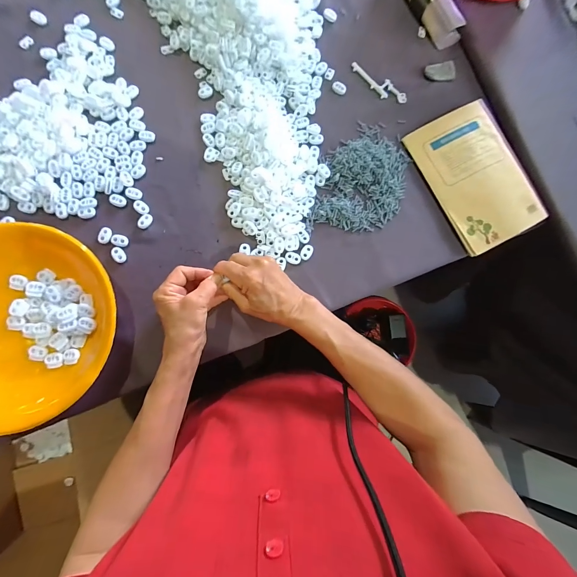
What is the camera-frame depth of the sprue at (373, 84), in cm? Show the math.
Opposite edges: (353, 61), (402, 104)
Real size across the line of sight ≈ 10.1 cm
Size in pixels = √((402 − 353)² + (104 − 61)²) = 65 px
Focal length ≈ 290 px
Depth = focal length × real size / size in pixels = 290 × 10.1 / 65 = 45.1 cm
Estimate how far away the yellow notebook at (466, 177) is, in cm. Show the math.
Opposite edges: (440, 117), (510, 239)
Real size across the line of sight ≈ 21.1 cm
Size in pixels = √((510 − 440)² + (239 − 117)²) = 141 px
Depth = focal length × real size / size in pixels = 290 × 21.1 / 141 = 43.4 cm
